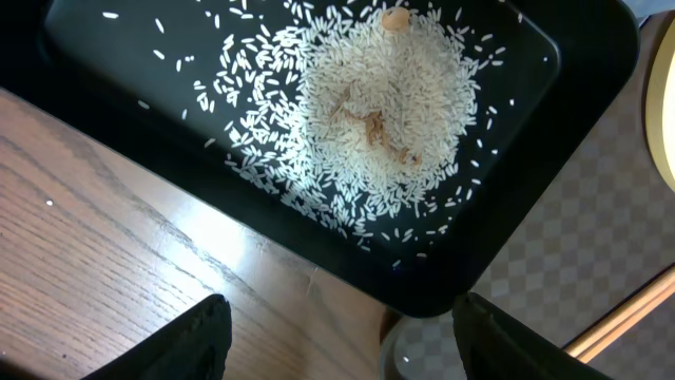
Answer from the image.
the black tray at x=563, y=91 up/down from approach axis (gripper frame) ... 0.037 m up
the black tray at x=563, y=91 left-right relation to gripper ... Right
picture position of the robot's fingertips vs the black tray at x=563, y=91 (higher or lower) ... Lower
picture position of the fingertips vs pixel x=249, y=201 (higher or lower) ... Lower
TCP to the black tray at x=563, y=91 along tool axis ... 0.134 m
